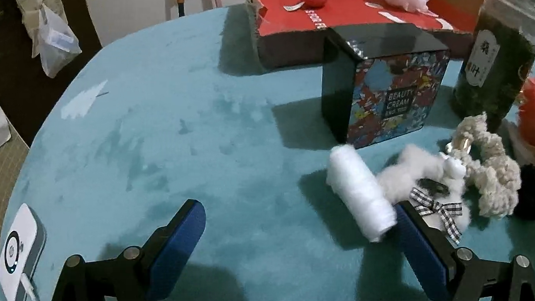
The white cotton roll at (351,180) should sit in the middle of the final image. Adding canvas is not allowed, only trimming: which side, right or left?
Left.

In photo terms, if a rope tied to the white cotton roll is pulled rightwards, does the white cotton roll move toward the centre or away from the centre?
Away from the centre.

